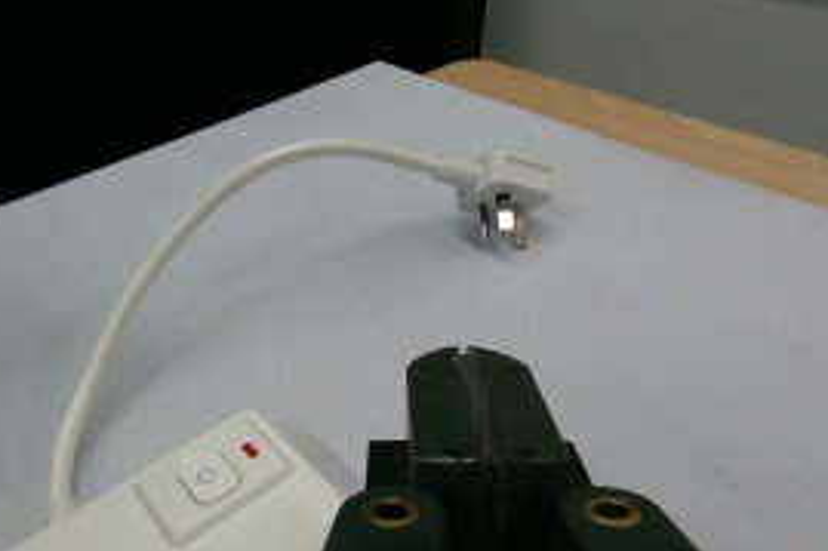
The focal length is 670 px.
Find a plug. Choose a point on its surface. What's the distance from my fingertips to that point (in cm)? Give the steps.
Where the fingertips would meet: pixel (457, 411), depth ≈ 11.2 cm
Plug: pixel (509, 189), depth ≈ 28.9 cm
Forward = object depth - fingertip depth = 28.9 - 11.2 = 17.7 cm
Right of the fingertips ≈ 3.7 cm
Down from the fingertips ≈ -8.3 cm
Total distance = sqrt(forward^2 + right^2 + down^2) = sqrt(17.7^2 + 3.7^2 + (-8.3)^2) = 19.9 cm
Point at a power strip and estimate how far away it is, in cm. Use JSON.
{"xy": [207, 530], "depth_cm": 17.5}
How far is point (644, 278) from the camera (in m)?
0.279
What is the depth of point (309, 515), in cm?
17.6
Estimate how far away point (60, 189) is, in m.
0.384
